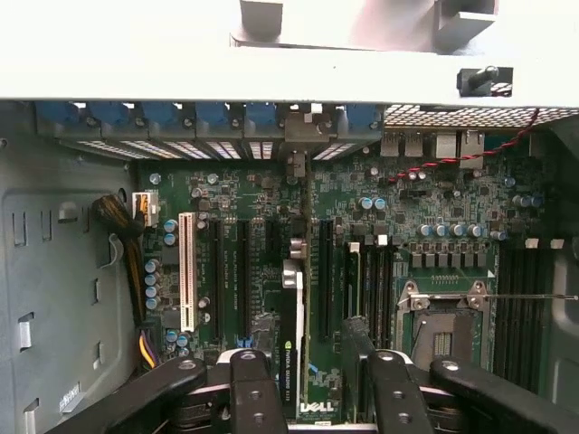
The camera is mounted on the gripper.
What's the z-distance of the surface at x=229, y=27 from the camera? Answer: 0.272 m
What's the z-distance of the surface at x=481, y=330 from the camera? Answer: 0.284 m
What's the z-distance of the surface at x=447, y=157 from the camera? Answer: 0.245 m
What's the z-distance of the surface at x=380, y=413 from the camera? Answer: 0.078 m
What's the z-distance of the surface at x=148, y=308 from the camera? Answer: 0.260 m
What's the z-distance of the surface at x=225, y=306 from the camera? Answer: 0.271 m
